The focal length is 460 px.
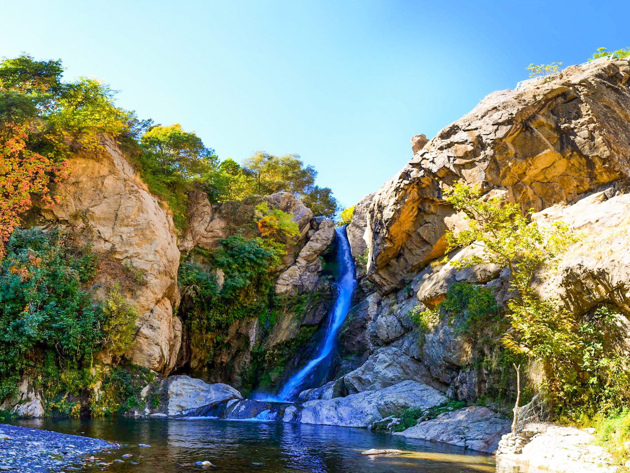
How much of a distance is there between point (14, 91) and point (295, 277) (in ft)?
54.6

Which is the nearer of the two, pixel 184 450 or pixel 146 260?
pixel 184 450

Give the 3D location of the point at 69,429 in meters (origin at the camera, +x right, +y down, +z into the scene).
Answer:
(-7.04, 5.52, 13.01)

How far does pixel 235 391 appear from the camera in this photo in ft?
69.1

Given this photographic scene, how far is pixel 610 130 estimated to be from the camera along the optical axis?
63.5 feet

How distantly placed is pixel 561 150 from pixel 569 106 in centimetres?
204

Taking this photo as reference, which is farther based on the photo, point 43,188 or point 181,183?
point 181,183

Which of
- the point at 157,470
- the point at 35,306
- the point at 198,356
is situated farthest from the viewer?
the point at 198,356

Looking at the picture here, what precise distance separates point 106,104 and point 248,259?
34.9 ft

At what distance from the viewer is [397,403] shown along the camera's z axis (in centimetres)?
1695

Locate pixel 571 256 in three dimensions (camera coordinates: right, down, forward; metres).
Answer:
(6.66, 0.52, 12.01)

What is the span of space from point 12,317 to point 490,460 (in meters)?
16.2

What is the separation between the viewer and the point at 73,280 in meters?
18.4

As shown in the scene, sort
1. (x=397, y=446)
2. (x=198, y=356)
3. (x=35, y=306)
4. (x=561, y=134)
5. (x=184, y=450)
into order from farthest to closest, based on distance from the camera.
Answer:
(x=198, y=356)
(x=561, y=134)
(x=35, y=306)
(x=397, y=446)
(x=184, y=450)

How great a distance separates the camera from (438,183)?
2216 cm

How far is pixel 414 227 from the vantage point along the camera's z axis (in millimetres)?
23429

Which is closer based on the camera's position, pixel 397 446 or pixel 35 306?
pixel 397 446

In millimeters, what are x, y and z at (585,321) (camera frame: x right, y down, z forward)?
(6772, 2113, 11535)

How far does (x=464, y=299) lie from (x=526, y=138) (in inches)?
314

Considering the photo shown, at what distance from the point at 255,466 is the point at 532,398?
308 inches

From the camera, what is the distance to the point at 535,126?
20.1m

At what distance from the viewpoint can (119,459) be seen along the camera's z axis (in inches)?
362

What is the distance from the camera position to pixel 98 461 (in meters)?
8.83
